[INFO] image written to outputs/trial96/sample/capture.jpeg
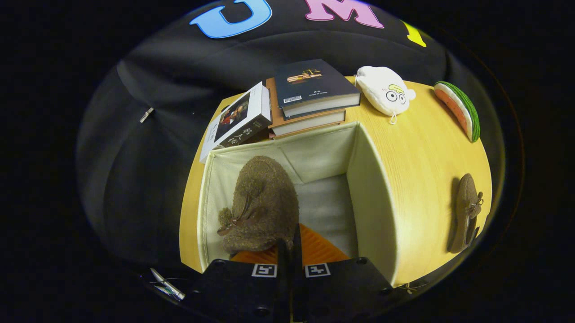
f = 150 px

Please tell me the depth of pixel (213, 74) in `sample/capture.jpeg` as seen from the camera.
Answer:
18.1 in
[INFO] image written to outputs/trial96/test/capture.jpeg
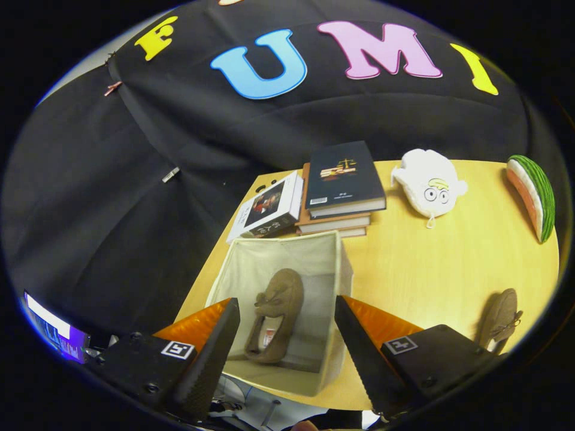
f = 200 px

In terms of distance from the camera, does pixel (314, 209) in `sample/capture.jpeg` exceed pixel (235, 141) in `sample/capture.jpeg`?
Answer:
no
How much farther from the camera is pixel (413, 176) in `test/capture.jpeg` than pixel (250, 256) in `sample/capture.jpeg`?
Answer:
11.4 in
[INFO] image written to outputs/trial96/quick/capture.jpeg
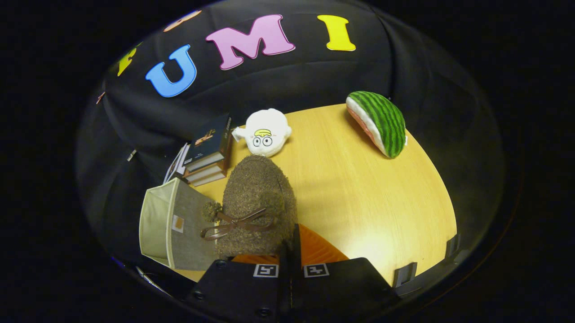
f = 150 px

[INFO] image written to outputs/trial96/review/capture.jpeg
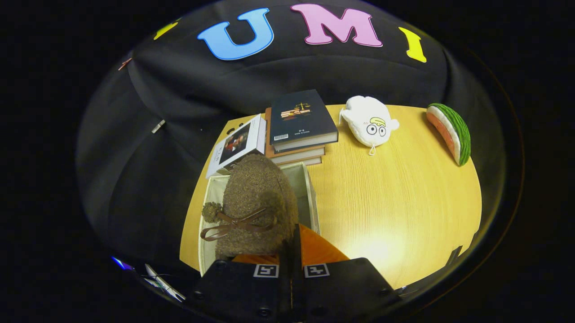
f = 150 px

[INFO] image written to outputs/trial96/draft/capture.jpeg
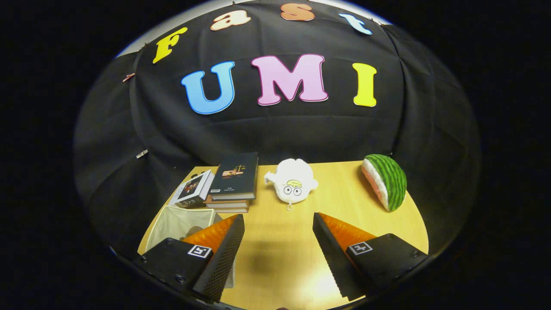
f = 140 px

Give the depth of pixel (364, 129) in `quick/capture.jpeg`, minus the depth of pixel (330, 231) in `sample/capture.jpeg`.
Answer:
5.4 in
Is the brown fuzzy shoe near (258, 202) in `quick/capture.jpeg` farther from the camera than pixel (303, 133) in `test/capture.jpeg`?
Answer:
no
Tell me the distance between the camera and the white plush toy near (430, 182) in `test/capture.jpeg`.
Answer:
13.5 in
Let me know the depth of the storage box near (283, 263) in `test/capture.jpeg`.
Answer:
13.8 in
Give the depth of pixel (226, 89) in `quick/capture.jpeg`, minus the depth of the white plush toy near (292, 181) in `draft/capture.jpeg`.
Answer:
4.1 in
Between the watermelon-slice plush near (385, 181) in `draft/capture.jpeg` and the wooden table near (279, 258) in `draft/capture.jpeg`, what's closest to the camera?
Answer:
the wooden table
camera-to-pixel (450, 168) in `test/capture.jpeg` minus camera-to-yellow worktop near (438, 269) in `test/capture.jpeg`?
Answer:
1.8 in
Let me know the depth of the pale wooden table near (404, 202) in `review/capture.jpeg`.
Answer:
11.4 in
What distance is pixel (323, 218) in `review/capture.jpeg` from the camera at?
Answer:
13.1 in
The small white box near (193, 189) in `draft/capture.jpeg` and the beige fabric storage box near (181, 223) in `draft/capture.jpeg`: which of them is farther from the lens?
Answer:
the small white box
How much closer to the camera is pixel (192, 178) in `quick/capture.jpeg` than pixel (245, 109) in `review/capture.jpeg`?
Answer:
9.5 in
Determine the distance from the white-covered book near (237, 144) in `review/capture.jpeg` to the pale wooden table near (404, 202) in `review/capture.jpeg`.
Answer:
20.5 in
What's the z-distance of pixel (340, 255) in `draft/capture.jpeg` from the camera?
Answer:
2.7 in
